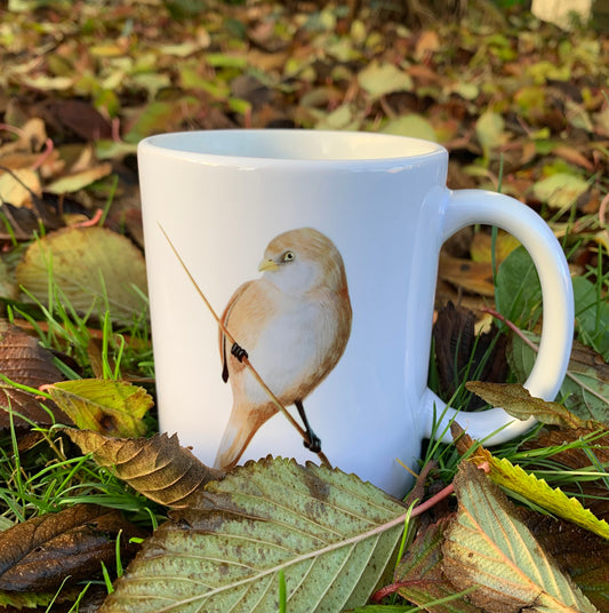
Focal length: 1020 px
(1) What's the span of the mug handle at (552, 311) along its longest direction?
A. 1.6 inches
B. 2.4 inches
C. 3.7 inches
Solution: B.
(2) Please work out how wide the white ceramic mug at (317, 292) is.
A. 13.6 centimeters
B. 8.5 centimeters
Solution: B.
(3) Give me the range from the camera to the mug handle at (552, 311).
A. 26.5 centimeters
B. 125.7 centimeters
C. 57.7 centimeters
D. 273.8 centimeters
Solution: A.
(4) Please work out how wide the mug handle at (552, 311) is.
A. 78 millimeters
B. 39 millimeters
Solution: B.
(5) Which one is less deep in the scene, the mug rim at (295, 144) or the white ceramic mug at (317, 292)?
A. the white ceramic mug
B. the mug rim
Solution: A.
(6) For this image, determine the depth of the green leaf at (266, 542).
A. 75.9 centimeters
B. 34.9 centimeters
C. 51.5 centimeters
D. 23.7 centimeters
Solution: D.
